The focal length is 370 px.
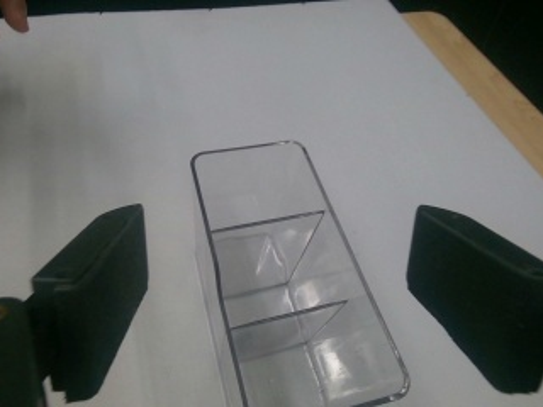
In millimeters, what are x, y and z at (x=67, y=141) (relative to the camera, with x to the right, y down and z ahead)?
(-177, -54, 303)

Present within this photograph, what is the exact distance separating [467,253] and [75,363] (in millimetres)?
79

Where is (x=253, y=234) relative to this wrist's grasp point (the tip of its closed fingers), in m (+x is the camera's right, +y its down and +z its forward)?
(-0.008, 0.010, 0.080)

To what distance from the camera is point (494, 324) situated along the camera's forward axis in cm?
7.6

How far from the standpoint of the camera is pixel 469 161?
373 mm

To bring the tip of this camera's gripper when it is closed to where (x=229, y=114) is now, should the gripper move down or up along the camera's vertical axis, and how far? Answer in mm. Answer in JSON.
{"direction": "up", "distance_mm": 93}

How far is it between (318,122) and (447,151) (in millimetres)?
129

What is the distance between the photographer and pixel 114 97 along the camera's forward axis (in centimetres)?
34.3

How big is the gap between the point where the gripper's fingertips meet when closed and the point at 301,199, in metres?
0.098

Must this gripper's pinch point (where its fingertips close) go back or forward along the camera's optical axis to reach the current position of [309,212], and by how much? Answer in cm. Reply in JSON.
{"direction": "forward", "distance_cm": 7.3}

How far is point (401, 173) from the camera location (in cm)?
35.0

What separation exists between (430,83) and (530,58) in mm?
1338

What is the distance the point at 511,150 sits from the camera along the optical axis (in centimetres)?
39.2

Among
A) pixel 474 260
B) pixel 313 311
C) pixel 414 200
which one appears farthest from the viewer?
pixel 414 200

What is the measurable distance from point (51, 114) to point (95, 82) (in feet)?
0.189

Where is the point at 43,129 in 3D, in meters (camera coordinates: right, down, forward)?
(-0.201, -0.065, 0.306)

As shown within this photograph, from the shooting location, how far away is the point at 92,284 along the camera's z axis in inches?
2.42

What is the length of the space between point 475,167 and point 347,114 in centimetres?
13.2

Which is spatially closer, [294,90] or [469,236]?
[469,236]

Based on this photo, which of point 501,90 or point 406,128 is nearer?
point 406,128

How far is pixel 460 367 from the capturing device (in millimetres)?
257

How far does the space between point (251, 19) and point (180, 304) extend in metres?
0.368

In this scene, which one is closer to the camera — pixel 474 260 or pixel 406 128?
pixel 474 260

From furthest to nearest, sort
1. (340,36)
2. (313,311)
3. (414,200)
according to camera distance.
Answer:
(340,36)
(414,200)
(313,311)

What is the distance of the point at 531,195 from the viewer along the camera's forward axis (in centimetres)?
35.9

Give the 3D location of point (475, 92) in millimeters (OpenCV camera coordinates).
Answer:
(247, -135, 471)

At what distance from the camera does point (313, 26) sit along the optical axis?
0.471 meters
